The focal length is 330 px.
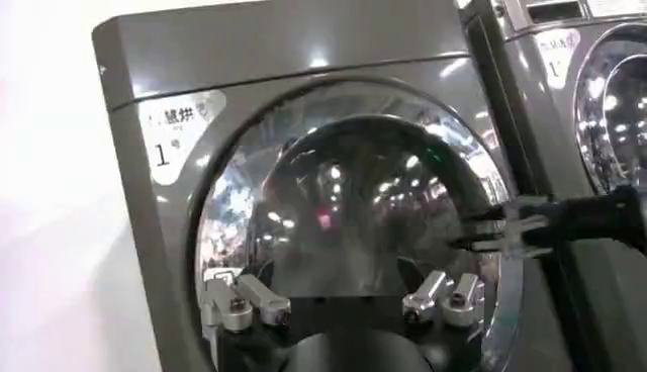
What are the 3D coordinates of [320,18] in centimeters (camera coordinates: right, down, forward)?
(-0.4, -20.9, 40.5)

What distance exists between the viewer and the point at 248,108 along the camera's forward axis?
14.05 inches

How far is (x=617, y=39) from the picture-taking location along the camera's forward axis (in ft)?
1.992

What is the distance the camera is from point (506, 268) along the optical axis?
425mm

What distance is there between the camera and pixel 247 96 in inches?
14.15

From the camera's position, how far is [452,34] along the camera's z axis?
46.6 cm

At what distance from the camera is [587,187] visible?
0.543 meters

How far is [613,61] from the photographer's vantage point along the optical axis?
1.973ft

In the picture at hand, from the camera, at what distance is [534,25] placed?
55.9cm

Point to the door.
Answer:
(354, 172)
